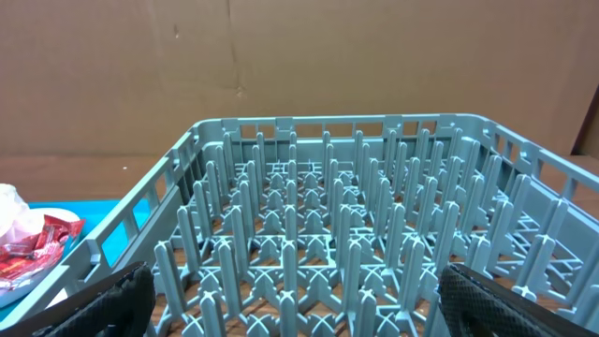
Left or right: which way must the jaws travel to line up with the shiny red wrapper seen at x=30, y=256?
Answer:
The answer is left.
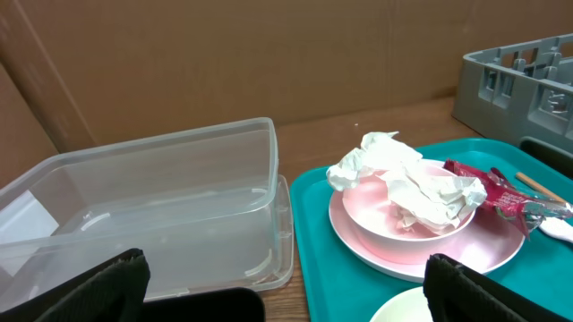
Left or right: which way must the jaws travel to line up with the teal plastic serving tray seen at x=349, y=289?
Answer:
The answer is right.
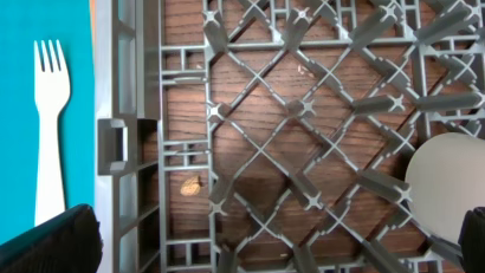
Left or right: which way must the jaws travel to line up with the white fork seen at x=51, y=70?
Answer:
The answer is left.
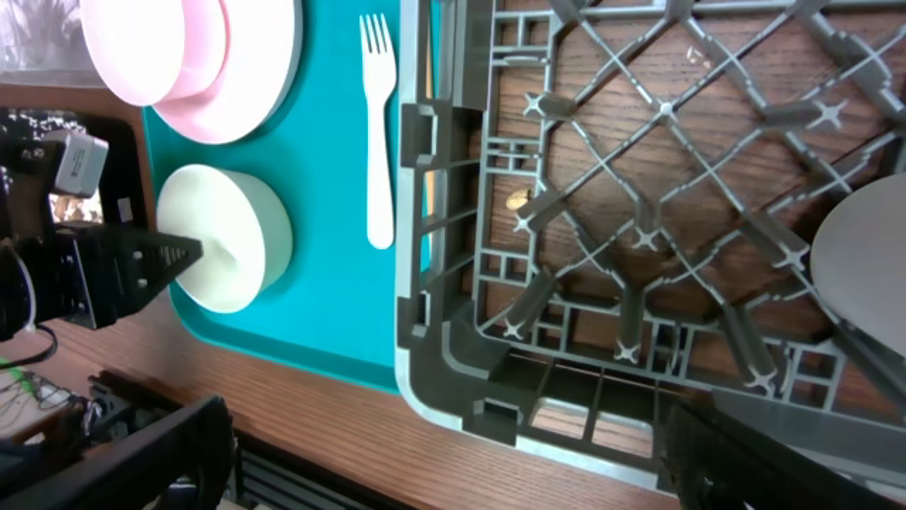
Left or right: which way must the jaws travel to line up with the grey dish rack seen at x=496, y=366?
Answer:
The answer is right.
